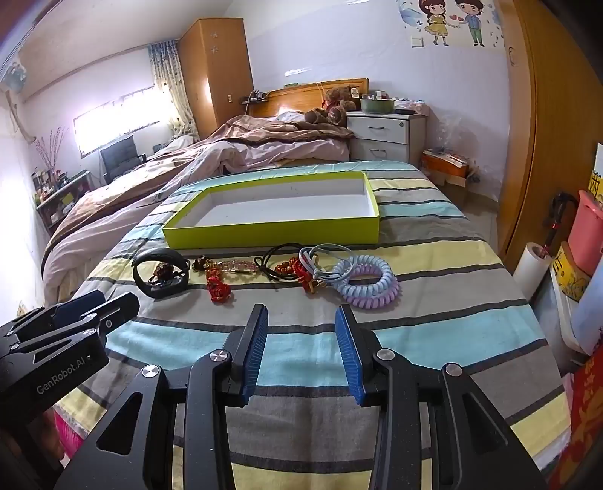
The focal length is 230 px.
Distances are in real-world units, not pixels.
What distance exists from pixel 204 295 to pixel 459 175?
4.919 ft

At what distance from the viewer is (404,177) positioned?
15.40 inches

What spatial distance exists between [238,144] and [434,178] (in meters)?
1.160

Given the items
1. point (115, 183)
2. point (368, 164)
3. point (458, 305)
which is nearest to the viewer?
point (458, 305)

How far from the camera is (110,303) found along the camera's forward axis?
0.114 metres

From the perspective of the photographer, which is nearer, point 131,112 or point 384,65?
point 384,65

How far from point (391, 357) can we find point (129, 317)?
6.48 inches

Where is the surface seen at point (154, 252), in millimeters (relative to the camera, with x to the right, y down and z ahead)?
(-142, 0, 196)

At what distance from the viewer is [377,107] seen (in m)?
1.065

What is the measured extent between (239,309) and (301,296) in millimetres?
56

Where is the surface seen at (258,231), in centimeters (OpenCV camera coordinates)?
(-4.5, -2.4, 25.1)

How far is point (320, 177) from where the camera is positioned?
0.355 metres

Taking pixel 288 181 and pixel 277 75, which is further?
pixel 277 75

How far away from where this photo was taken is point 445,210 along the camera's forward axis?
0.914 ft

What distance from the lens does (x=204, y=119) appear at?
7.245ft

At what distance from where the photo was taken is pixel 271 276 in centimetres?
22.1

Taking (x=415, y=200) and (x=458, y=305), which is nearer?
(x=458, y=305)

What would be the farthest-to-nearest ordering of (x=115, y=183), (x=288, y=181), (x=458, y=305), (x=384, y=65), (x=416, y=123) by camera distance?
(x=115, y=183) → (x=384, y=65) → (x=416, y=123) → (x=288, y=181) → (x=458, y=305)

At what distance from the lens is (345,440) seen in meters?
0.097

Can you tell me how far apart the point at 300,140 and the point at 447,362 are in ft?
4.111

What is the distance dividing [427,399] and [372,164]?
0.474 m

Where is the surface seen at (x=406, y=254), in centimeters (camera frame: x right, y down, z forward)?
(11.0, 0.2, 22.2)

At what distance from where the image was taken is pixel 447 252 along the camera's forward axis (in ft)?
0.699
